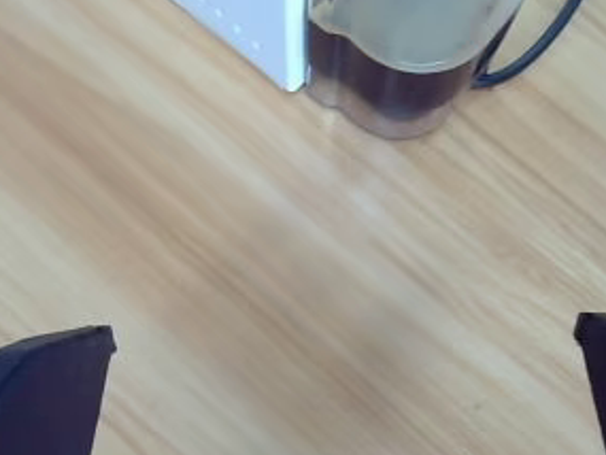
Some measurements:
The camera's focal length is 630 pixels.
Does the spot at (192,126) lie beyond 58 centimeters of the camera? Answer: No
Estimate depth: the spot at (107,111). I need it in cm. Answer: 33.7 centimeters
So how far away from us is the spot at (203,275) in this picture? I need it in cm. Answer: 30.9 centimeters
